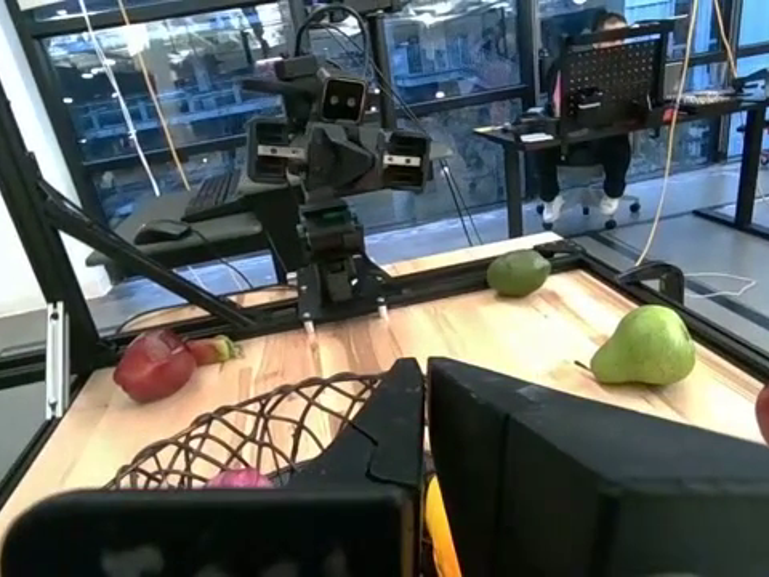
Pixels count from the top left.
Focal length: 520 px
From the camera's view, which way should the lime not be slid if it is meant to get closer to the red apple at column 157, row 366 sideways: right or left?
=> Right.
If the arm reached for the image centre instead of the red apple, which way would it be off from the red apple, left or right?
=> Right.
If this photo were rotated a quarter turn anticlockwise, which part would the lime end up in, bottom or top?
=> Top.
